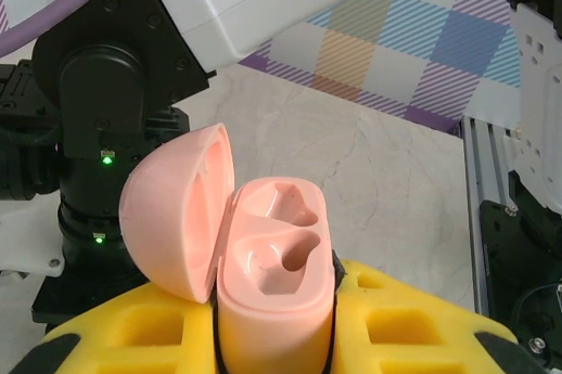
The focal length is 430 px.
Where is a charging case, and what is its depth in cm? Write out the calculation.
Pixel: (270, 282)
Opposite edges: (159, 147), (328, 345)
Size in the image = √((328 − 159)² + (345 − 147)²) = 260 px
Real size ≈ 4.4 cm
Distance from the camera = focal length × real size / size in the image = 430 × 4.4 / 260 = 7.3 cm
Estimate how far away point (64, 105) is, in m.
0.174
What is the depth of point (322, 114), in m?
0.648
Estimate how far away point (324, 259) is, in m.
0.075
